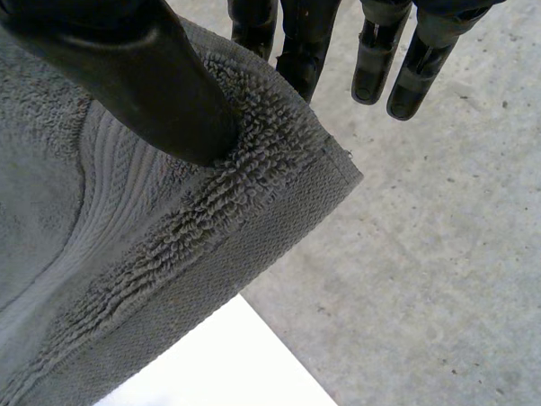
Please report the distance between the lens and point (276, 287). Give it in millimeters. 724mm or so.
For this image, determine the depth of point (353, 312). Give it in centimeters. Close to 68.3cm.
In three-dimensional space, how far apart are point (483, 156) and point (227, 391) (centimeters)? My estimate is 57.0cm.
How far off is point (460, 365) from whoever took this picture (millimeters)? About 635mm from the camera.
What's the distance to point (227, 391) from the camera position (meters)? Estimated at 0.514m.
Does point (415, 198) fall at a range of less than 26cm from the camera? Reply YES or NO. NO.
